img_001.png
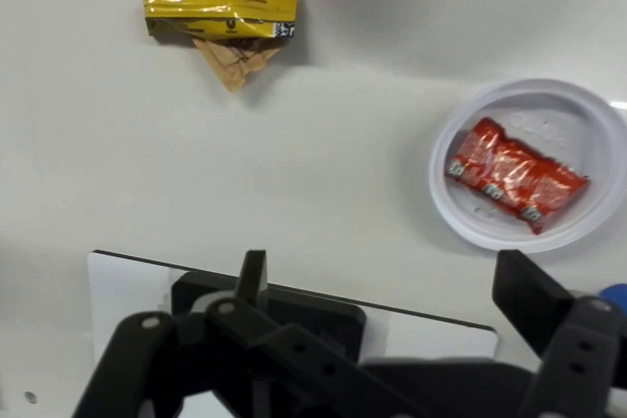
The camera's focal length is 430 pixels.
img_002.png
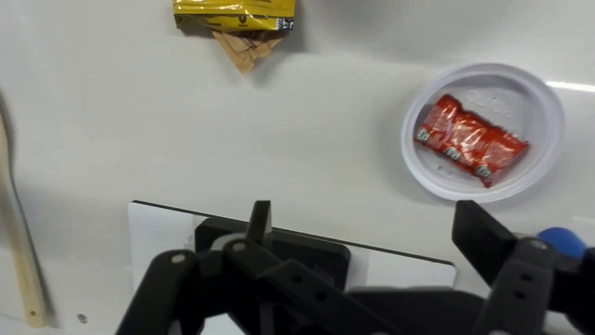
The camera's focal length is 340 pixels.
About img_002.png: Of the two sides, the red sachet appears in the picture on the right.
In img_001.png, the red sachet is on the right.
